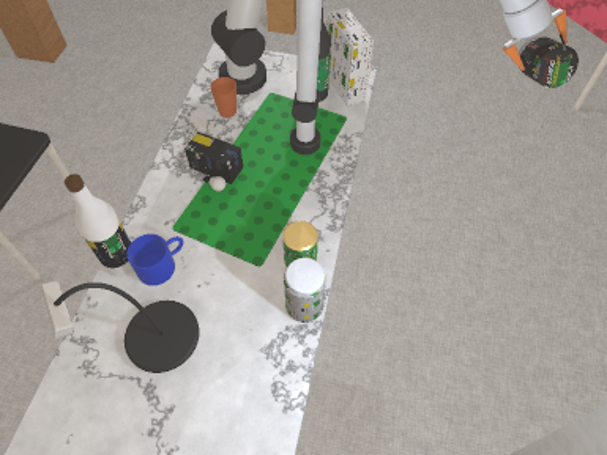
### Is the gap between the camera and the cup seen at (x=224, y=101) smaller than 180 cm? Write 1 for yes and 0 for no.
1

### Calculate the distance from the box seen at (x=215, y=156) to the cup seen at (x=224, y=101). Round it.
Around 20 cm.

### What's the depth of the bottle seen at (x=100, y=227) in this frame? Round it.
Roughly 98 cm.

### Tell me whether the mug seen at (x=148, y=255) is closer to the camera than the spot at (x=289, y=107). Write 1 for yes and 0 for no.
1

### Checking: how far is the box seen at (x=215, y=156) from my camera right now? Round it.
Roughly 122 cm from the viewpoint.

